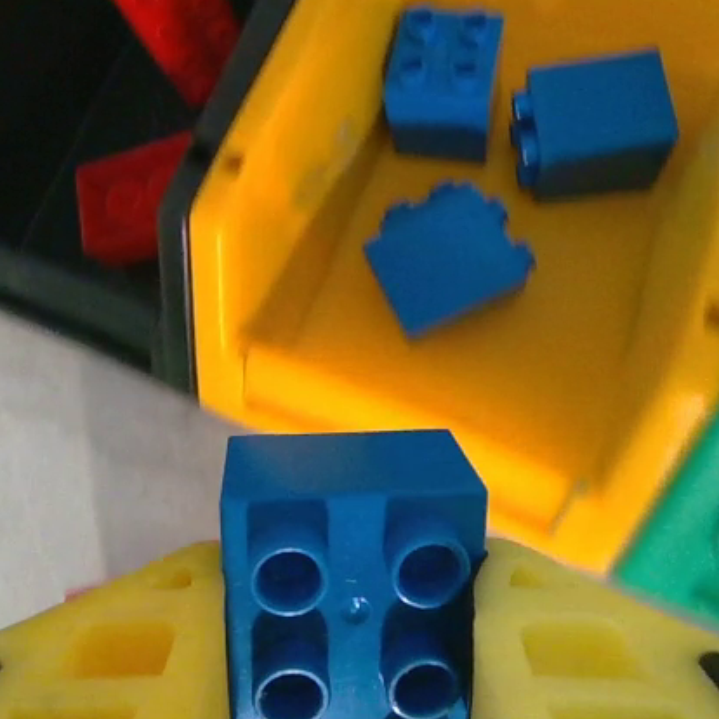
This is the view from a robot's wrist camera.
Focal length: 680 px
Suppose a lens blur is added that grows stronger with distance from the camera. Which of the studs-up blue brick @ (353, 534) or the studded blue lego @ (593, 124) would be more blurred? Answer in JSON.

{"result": "the studded blue lego"}

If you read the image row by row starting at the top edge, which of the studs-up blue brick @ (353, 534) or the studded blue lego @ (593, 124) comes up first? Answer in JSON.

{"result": "the studded blue lego"}

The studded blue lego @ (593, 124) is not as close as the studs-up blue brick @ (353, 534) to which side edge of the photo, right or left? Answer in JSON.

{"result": "left"}

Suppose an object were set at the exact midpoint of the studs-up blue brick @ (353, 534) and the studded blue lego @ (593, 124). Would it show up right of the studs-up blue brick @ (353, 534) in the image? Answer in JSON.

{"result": "yes"}

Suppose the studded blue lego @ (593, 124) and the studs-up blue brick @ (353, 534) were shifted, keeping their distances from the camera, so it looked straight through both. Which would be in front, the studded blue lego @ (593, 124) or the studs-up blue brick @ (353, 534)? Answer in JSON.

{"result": "the studs-up blue brick"}

